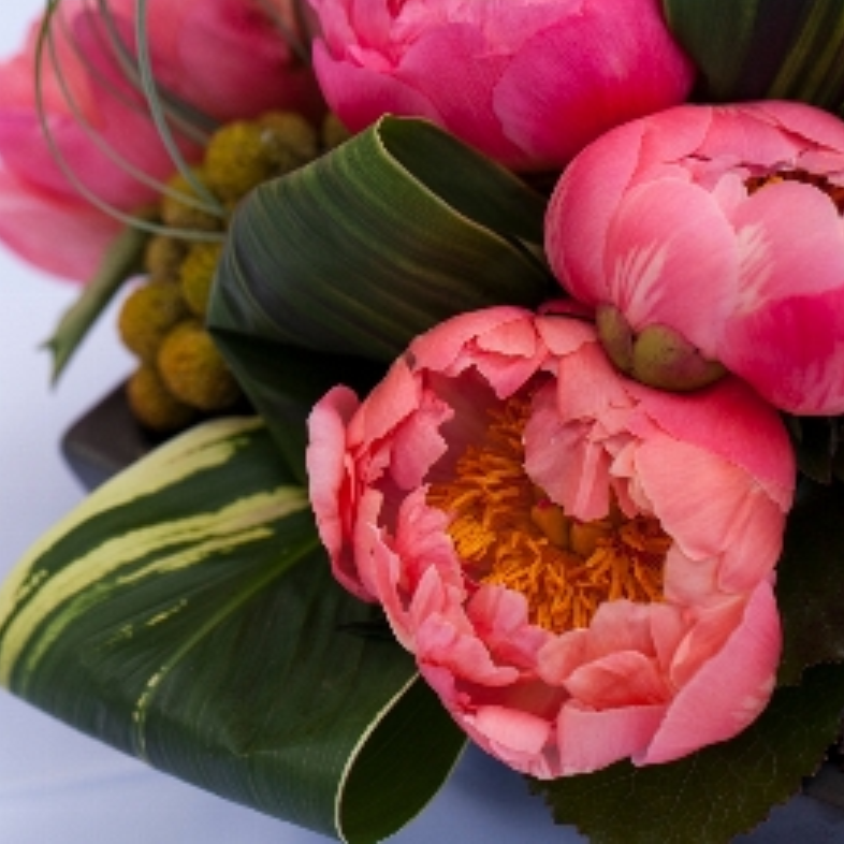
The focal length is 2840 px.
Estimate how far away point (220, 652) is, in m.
0.57
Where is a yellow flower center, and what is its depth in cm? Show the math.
Position in the image: (542, 533)
Edges: (455, 465), (655, 600)
Apparent span = sqrt((655 - 455)^2 + (600 - 465)^2) = 241 px
Real span ≈ 4.4 cm
Distance = focal length * real span / apparent span = 2840 * 4.4 / 241 = 51.9 cm
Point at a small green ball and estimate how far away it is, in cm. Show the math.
Position in the image: (198, 368)
Edges: (172, 333), (223, 407)
Apparent span = sqrt((223 - 172)^2 + (407 - 333)^2) = 90 px
Real span ≈ 2.0 cm
Distance = focal length * real span / apparent span = 2840 * 2.0 / 90 = 63.1 cm
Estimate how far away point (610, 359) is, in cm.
51.2
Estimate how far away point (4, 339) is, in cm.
77.2
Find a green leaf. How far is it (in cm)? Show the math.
Position in the image: (368, 265)
Edges: (223, 355), (510, 175)
Apparent span = sqrt((510 - 223)^2 + (355 - 175)^2) = 339 px
Real span ≈ 6.5 cm
Distance = focal length * real span / apparent span = 2840 * 6.5 / 339 = 54.5 cm
